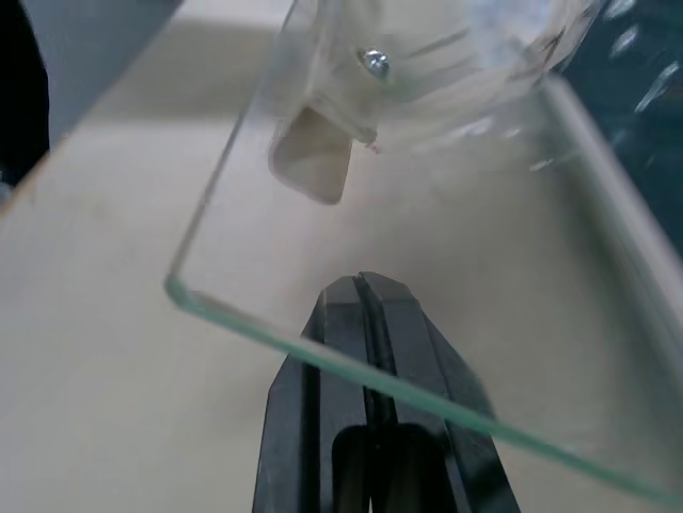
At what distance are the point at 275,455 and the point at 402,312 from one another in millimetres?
30

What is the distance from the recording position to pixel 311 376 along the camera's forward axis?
65mm

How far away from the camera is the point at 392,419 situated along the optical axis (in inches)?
2.37

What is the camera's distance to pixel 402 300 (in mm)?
75

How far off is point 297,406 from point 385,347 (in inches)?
0.64

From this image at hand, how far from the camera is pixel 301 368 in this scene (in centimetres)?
6.6

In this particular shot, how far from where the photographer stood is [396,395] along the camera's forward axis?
0.061 m

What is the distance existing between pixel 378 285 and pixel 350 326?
1.3 centimetres

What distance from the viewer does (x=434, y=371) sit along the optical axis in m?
0.064

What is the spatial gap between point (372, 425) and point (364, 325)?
0.017m

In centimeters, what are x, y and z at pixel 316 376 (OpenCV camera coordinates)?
(-0.3, 1.8, 6.5)

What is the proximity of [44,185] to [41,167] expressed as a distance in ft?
0.051

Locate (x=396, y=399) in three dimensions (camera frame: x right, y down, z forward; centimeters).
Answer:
(0.9, 2.1, 6.2)

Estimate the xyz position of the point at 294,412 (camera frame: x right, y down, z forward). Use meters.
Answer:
(-0.006, 0.023, 0.062)

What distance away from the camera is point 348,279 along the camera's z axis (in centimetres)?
9.0

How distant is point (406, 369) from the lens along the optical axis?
6.4cm

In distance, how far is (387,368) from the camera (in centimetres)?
6.5

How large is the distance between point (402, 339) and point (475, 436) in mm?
17
